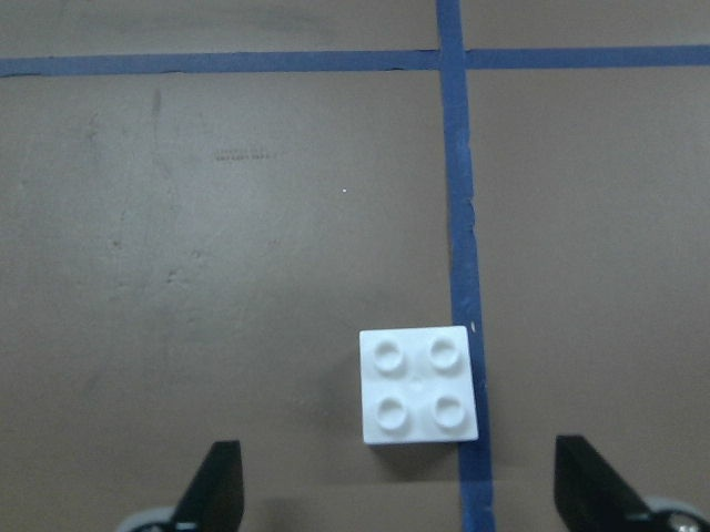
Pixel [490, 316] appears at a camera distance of 17.3 cm.
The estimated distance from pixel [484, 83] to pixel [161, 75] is 13.2 cm.
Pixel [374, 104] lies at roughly 20.4 cm from the camera.
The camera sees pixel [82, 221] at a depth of 19.2 cm.
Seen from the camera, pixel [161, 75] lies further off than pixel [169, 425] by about 4.8 cm.
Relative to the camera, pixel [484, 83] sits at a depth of 20.5 cm.
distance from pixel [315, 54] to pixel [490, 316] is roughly 12.8 cm
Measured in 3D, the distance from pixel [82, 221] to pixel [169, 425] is 8.4 cm.
